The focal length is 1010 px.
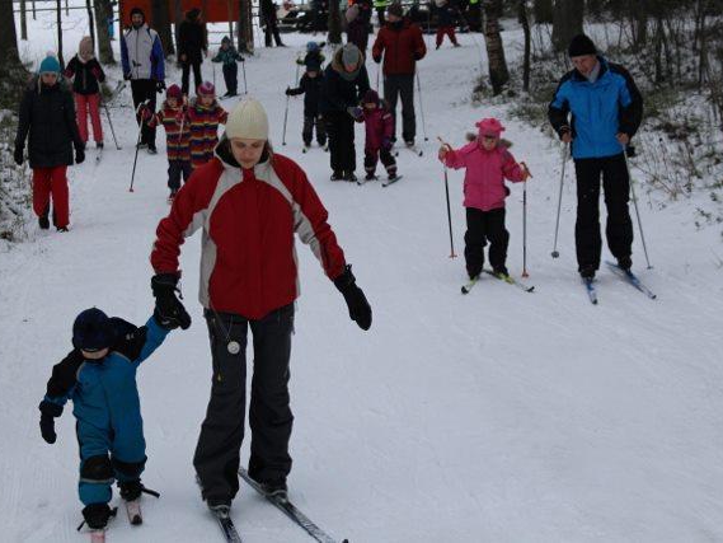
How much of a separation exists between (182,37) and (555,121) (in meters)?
15.0

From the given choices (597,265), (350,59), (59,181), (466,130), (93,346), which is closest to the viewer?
(93,346)

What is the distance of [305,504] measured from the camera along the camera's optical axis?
16.4 feet

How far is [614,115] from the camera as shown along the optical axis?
27.8ft

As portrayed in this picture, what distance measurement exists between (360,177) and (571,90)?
655 centimetres

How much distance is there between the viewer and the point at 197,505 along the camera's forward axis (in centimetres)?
497

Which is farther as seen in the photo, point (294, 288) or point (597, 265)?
point (597, 265)

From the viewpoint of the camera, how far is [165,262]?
454cm

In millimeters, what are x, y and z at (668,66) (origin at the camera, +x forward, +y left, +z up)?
(15854, -4789, 3187)

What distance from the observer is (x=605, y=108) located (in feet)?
27.7

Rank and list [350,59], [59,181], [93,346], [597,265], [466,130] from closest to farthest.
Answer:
[93,346] < [597,265] < [59,181] < [350,59] < [466,130]

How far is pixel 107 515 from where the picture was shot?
15.1 feet

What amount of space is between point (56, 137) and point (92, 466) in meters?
7.59

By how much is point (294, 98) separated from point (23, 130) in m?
12.9

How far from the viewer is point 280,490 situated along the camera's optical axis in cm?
497

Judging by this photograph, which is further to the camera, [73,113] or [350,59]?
[350,59]

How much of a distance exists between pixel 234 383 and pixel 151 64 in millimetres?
13735

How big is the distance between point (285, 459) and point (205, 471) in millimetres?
416

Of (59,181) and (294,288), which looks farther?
(59,181)

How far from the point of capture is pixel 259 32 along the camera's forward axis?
41.7 metres

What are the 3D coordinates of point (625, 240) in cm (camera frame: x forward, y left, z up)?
(877, -228, 26)

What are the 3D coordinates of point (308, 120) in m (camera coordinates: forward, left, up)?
(17.08, 0.90, 2.55)

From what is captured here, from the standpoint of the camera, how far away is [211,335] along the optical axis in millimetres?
4792
